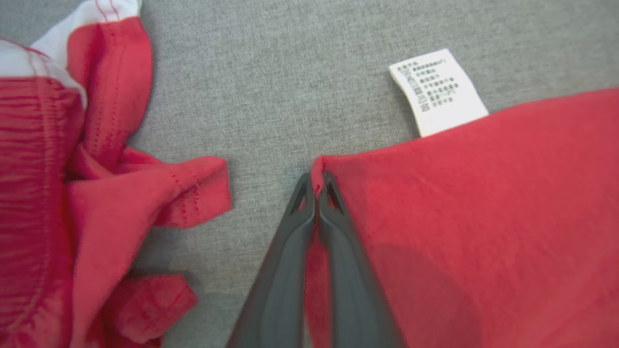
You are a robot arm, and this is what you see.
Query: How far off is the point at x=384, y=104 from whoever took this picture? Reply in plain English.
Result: The distance between the lens and the point at x=384, y=104 is 9.6 centimeters.
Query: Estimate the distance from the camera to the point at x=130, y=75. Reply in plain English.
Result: The distance between the lens and the point at x=130, y=75 is 10.2 centimeters.
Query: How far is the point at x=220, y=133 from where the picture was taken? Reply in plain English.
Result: From where the picture was taken, the point at x=220, y=133 is about 10.4 centimeters away.
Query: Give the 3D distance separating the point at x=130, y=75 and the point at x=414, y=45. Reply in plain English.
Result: The point at x=414, y=45 lies at a distance from the point at x=130, y=75 of about 12.2 centimeters.
